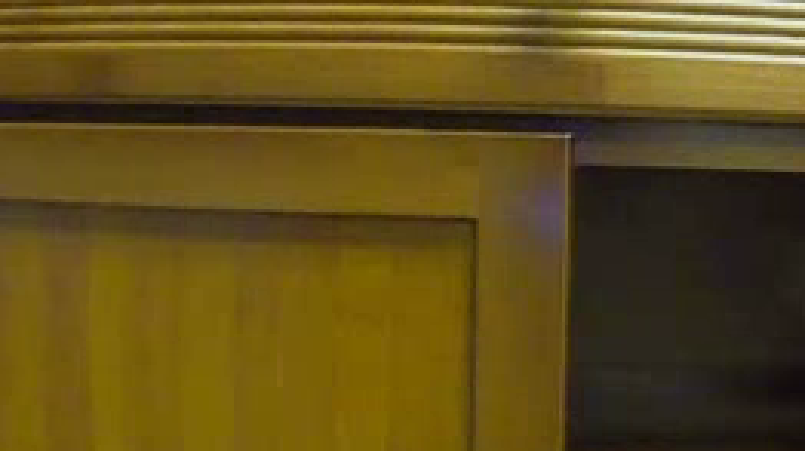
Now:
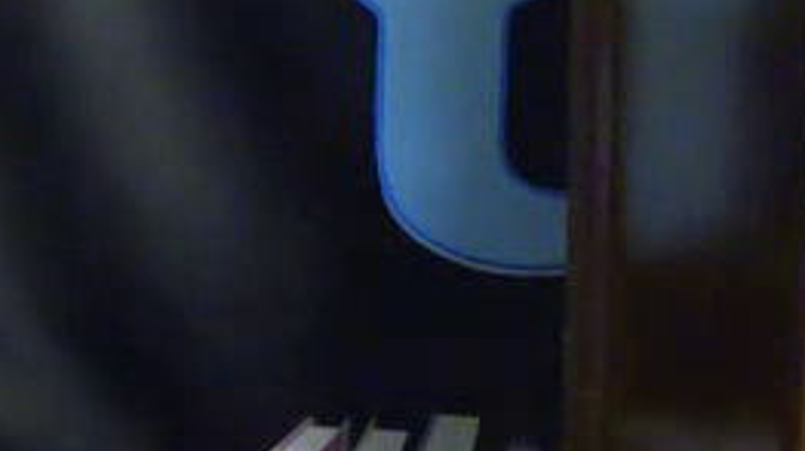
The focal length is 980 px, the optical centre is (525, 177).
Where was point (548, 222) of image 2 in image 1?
hidden
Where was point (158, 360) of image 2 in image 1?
out of view
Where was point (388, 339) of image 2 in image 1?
out of view
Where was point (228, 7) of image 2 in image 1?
out of view
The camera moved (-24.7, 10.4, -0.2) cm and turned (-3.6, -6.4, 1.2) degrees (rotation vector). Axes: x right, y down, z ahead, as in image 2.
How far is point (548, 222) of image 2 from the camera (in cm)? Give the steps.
Match in image 1: hidden, so can't triangulate
Estimated depth ≈ 81.9 cm
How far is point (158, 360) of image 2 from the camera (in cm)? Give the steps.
Match in image 1: out of view, so can't triangulate
Estimated depth ≈ 82.2 cm
